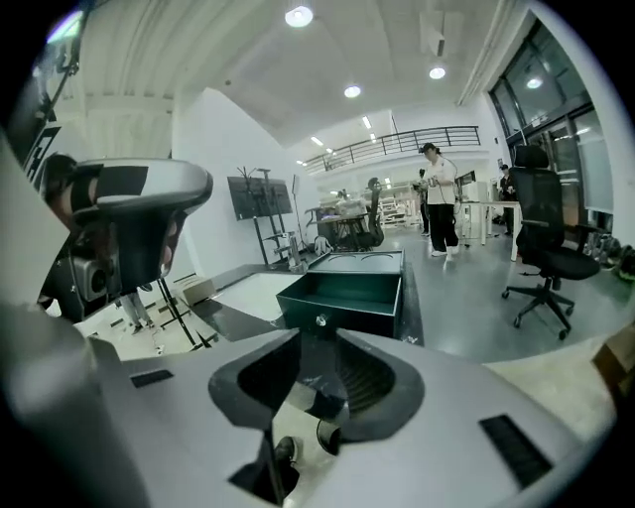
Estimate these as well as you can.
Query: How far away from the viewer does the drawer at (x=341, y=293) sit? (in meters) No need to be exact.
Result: approx. 0.36 m
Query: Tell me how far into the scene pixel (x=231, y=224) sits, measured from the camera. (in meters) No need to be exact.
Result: approx. 2.05 m
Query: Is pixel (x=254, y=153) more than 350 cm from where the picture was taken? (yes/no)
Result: no
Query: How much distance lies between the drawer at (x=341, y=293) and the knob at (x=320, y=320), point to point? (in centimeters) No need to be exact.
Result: approx. 13 cm
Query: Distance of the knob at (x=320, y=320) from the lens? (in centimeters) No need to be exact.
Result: approx. 25 cm
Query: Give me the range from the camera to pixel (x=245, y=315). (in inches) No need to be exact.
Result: approx. 14 in
